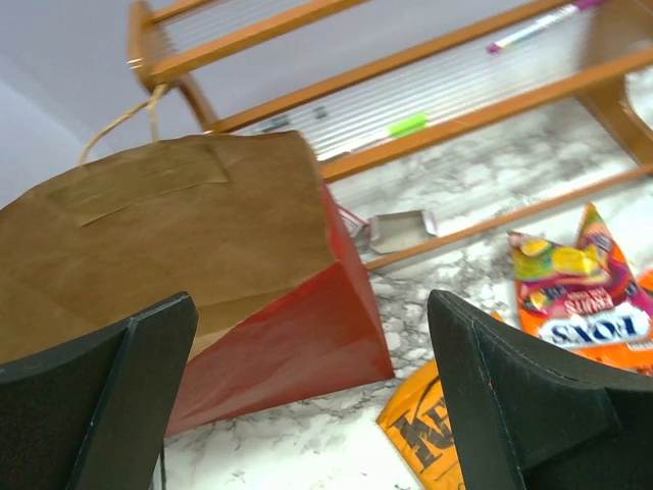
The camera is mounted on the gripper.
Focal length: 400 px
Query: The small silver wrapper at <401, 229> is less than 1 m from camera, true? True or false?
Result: True
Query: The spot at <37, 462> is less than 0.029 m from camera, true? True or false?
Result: False
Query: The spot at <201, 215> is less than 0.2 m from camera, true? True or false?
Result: False
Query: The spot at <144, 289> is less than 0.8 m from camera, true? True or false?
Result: True
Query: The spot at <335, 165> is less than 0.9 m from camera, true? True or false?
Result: True
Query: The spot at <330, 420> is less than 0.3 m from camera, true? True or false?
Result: False
